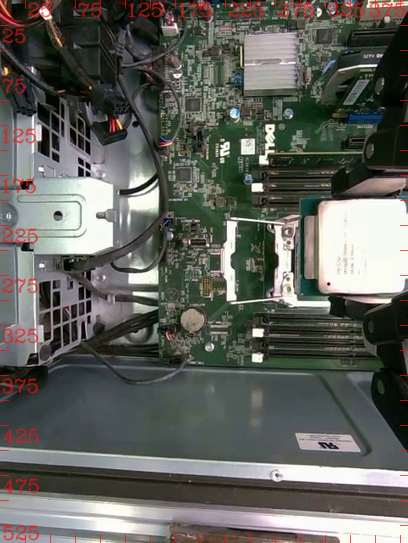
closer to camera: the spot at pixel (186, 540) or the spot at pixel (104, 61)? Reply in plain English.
Of the spot at pixel (186, 540) and the spot at pixel (104, 61), the shallower in depth is the spot at pixel (104, 61).
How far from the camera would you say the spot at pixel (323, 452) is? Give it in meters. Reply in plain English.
From the viewpoint of this photo, the spot at pixel (323, 452) is 0.165m away.
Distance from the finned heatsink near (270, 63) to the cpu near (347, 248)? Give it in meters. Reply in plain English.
From the cpu near (347, 248) to the finned heatsink near (270, 63) it is 0.192m.
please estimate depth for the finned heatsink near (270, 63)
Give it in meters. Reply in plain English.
The finned heatsink near (270, 63) lies at roughly 0.262m from the camera.
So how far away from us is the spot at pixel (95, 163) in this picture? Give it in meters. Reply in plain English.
The image puts the spot at pixel (95, 163) at a depth of 0.302m.
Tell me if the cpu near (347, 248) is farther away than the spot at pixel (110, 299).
No.
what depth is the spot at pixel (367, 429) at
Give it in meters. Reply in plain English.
Measured from the camera, the spot at pixel (367, 429) is 0.187m away.
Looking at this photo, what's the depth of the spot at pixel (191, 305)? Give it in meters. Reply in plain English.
In camera coordinates, the spot at pixel (191, 305) has a depth of 0.288m.
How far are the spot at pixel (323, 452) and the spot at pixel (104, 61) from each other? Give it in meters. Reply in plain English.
Straight-line distance, the spot at pixel (323, 452) to the spot at pixel (104, 61): 0.265m.
